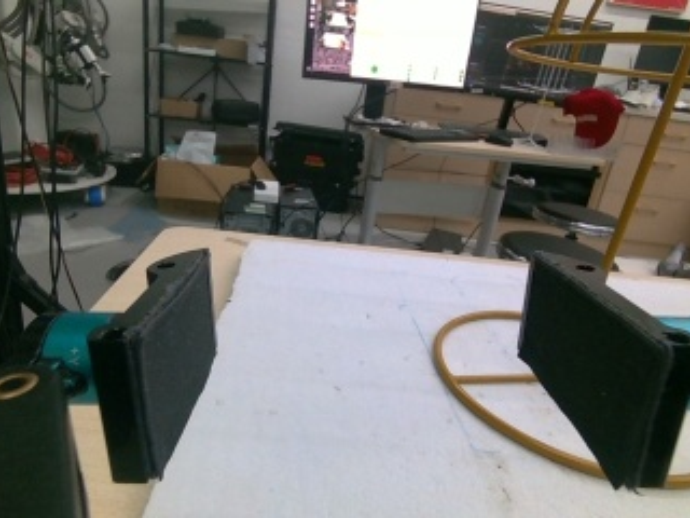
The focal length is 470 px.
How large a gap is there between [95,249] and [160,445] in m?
2.209

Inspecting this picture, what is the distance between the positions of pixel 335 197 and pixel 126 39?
5.681ft

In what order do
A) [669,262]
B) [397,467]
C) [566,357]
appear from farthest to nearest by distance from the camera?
1. [669,262]
2. [397,467]
3. [566,357]

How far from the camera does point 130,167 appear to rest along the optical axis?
9.769ft

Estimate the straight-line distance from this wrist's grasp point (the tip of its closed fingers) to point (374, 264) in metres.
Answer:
0.306

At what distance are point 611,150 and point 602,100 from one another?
0.186 m

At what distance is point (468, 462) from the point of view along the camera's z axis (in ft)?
0.684

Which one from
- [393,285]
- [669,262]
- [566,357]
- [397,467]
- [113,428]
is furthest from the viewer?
[669,262]

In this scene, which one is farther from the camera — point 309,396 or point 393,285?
point 393,285

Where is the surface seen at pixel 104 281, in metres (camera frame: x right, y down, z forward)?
(-0.928, 0.087, 1.749)

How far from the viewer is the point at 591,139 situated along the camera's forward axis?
169.6cm

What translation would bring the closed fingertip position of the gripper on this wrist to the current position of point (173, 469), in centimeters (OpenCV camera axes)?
(-7.3, 7.7, 6.9)

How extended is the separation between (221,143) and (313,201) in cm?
158.1

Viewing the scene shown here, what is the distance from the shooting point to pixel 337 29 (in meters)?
1.643

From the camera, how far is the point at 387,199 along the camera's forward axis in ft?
6.448

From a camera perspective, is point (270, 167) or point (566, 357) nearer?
point (566, 357)

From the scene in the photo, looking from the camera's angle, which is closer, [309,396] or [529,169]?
[309,396]

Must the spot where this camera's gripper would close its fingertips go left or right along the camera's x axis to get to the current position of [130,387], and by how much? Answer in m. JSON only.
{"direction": "left", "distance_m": 0.037}

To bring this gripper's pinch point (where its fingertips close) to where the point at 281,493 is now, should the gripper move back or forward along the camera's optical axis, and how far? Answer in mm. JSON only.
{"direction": "forward", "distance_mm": 66}

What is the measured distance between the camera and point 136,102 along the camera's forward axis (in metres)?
3.070

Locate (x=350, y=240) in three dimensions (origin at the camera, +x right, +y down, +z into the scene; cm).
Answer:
(2.6, -10.1, 256.7)

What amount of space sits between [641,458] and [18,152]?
3006mm

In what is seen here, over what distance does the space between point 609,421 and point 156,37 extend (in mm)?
3533

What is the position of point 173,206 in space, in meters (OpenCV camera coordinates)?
(-1.004, -0.309, 2.679)

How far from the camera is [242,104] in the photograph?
304.4 centimetres

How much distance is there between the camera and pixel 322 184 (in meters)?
2.809

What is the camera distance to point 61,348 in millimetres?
73
